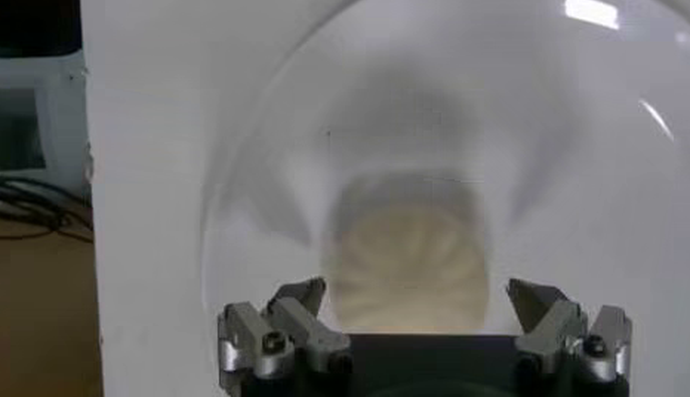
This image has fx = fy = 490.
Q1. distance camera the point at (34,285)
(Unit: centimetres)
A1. 98.4 cm.

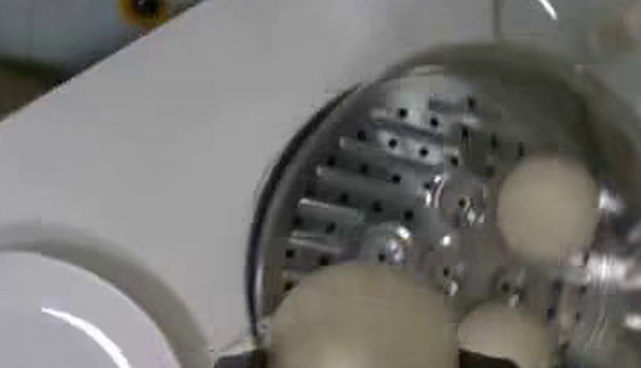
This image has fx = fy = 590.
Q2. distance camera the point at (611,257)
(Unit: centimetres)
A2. 43.6 cm.

